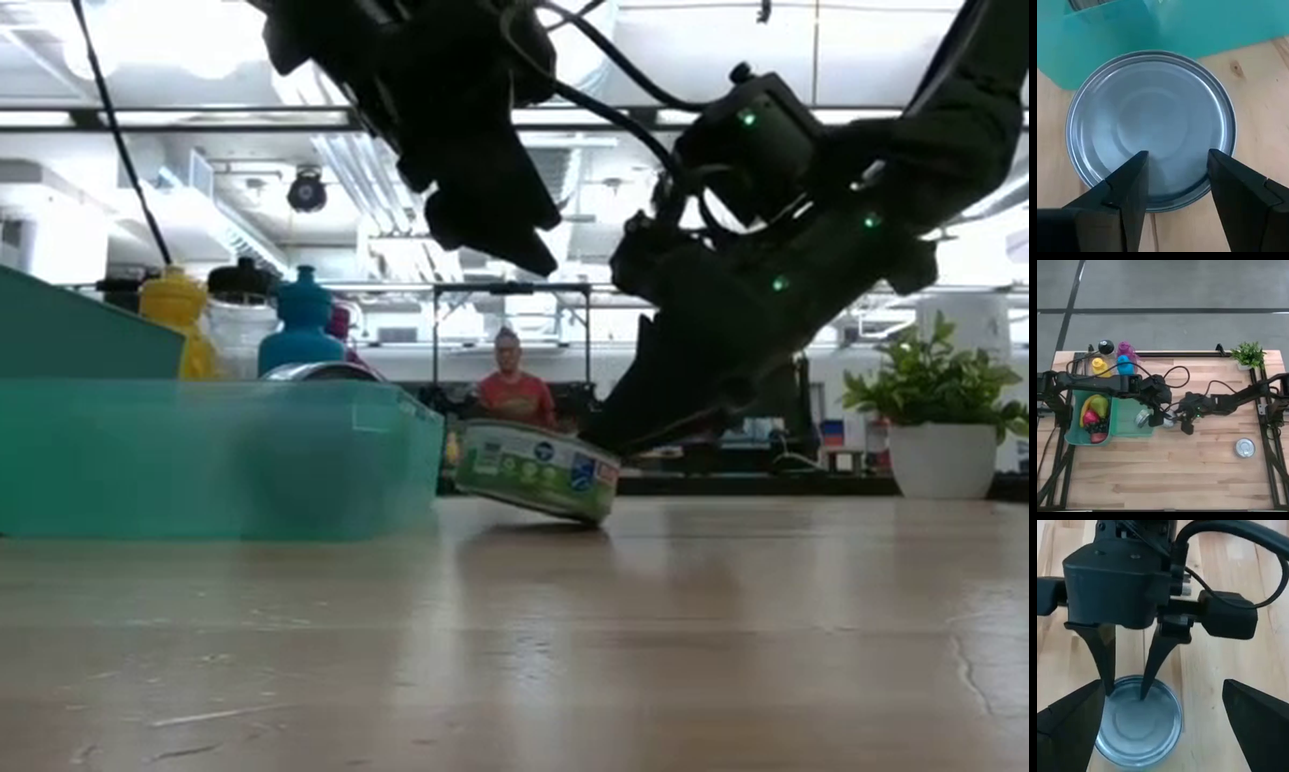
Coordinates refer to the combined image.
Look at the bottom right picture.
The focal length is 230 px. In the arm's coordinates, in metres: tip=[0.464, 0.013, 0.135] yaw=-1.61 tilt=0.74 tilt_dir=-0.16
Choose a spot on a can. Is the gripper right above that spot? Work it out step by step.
Can: pixel (1137, 726)
Spot straight below the gripper: (1142, 714)
Gap right in the picture ≈ -0.005 m
Gap up in the picture ≈ -0.011 m
Picture right, in the arm's axes = (cos(yaw), sin(yaw)) = (cos(-1.61), sin(-1.61)) = (-0.039, -0.999)
Picture up, in the arm's axes = (-sin(yaw), cos(yaw)) = (0.999, -0.039)
Move = gap right × picture right + gap up × picture up = -0.005 × (-0.039, -0.999) + (-0.011) × (0.999, -0.039) = (-0.011, 0.005) m
New position = tip + move = (0.464, 0.013) + (-0.011, 0.005) = (0.453, 0.018) m
Length of the move = √((-0.011)² + 0.005²) = 0.012 m
Lined up (within 0.02 m)? 0.012 < 0.02, so yes
